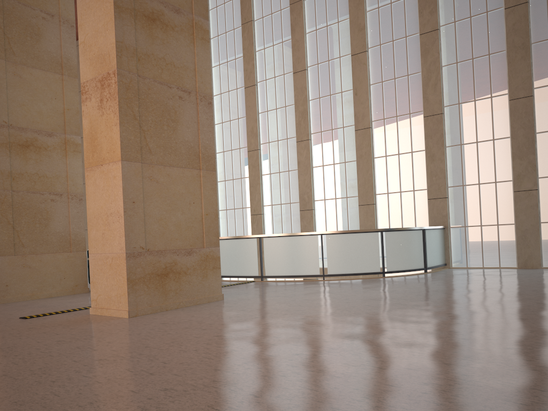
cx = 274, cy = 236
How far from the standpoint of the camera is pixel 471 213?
63.0 ft

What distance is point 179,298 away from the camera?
11.8 meters

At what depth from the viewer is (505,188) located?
18412 mm

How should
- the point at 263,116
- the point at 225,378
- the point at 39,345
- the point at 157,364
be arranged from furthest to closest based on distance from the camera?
the point at 263,116 > the point at 39,345 > the point at 157,364 > the point at 225,378

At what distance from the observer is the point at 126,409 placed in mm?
4705

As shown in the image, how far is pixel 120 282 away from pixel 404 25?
1696cm

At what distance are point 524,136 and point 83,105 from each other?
607 inches

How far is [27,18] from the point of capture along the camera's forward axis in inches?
617

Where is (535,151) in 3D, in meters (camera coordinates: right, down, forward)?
(9.79, -3.19, 17.69)

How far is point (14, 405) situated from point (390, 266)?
14.1 metres

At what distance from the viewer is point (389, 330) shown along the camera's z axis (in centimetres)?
781

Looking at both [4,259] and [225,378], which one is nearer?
[225,378]

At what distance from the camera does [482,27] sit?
61.5 feet

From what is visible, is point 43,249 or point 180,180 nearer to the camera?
point 180,180

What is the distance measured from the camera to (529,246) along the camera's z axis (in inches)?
702

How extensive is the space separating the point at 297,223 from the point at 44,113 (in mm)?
12766

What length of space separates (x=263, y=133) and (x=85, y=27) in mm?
14825

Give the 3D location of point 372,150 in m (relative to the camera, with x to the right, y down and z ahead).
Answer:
(4.52, -3.96, 21.70)

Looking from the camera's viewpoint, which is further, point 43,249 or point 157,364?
point 43,249

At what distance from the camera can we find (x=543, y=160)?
17.6 m

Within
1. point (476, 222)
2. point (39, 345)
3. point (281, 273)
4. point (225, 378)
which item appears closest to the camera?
point (225, 378)

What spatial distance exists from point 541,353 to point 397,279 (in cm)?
1037

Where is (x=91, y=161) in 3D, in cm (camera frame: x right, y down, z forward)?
(-436, -178, 1129)
